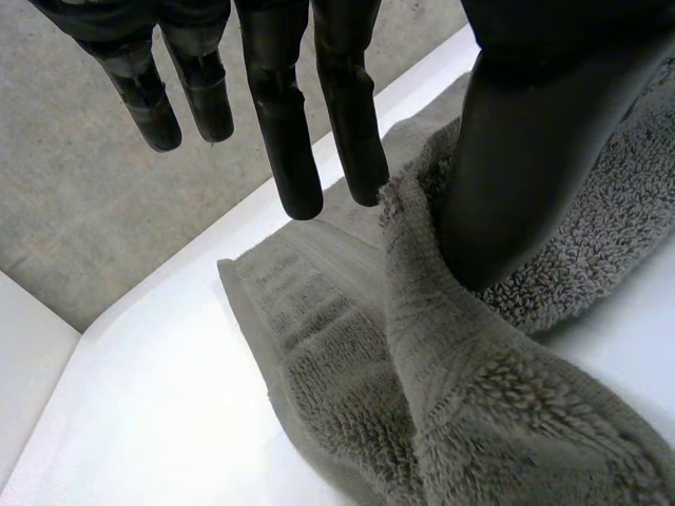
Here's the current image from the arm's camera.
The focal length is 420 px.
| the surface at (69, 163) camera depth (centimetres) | 60.3 |
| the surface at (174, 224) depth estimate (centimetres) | 67.6 |
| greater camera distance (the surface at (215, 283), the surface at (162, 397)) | surface at (215, 283) |
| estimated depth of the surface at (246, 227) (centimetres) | 55.2 |
